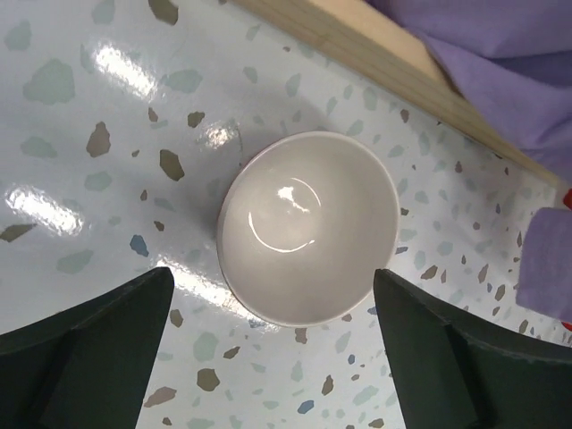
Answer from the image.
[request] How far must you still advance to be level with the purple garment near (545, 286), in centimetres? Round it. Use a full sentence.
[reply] The forward distance from the fingertips along the gripper's pointing direction to the purple garment near (545, 286) is 2 centimetres.
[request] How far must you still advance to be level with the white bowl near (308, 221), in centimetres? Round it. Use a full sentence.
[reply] The forward distance from the fingertips along the gripper's pointing direction to the white bowl near (308, 221) is 9 centimetres.
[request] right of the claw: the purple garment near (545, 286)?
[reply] yes
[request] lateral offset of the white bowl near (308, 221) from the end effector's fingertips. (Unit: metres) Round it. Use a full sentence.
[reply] With respect to the gripper tips, the lateral displacement of the white bowl near (308, 221) is 0.02 metres to the right.
